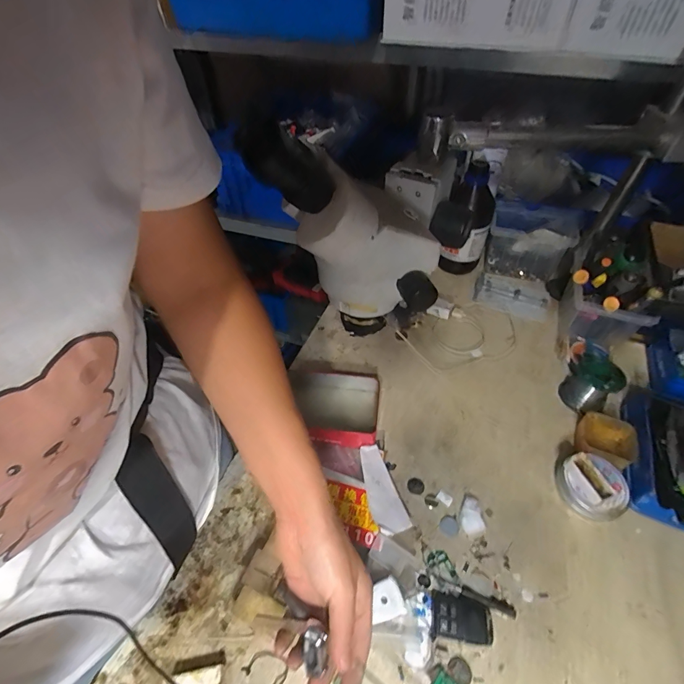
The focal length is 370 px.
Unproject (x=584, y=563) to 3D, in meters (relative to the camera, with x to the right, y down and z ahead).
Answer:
(0.241, 0.219, 0.368)

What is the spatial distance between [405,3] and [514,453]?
599mm

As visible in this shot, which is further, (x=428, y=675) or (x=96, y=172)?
(x=428, y=675)

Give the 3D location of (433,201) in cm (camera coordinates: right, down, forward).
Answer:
(10.4, -15.9, 42.2)

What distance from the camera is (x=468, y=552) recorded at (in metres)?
0.376

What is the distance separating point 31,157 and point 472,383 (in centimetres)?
49.5

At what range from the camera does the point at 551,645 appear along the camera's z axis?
0.328 metres

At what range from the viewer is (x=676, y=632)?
33.2 centimetres

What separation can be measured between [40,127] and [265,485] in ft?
0.823

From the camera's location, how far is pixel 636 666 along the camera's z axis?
12.53 inches

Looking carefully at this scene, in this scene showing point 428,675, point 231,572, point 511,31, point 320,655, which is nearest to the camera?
point 320,655

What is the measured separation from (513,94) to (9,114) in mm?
697

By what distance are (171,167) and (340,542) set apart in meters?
0.267

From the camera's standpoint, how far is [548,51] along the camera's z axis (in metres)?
0.483

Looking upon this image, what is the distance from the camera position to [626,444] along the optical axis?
0.435 m

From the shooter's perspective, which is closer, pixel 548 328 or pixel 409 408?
pixel 409 408

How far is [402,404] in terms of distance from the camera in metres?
0.494

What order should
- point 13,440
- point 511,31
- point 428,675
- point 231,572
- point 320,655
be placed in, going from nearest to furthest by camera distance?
1. point 13,440
2. point 320,655
3. point 428,675
4. point 231,572
5. point 511,31

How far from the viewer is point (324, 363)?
0.539 m

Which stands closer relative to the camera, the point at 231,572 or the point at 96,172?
the point at 96,172

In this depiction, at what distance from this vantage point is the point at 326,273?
37.0 centimetres

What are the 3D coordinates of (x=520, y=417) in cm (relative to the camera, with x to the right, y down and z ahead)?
(22.8, 9.7, 47.4)

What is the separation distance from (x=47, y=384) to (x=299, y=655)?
0.260 meters
